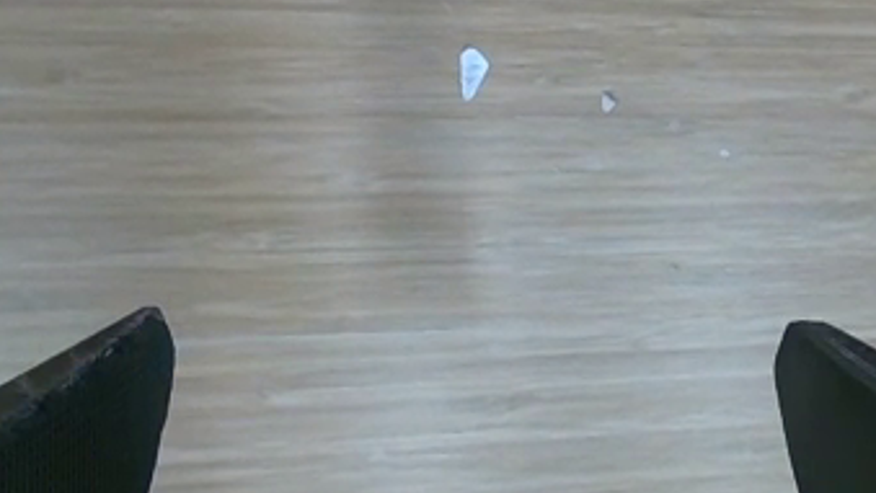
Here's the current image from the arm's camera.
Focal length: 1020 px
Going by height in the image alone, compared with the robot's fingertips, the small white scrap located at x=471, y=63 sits higher.
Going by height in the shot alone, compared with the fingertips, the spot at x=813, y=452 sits lower.
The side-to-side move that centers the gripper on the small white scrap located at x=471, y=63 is 0.6 cm to the left.
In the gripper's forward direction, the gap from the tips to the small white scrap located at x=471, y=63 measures 16.7 cm.
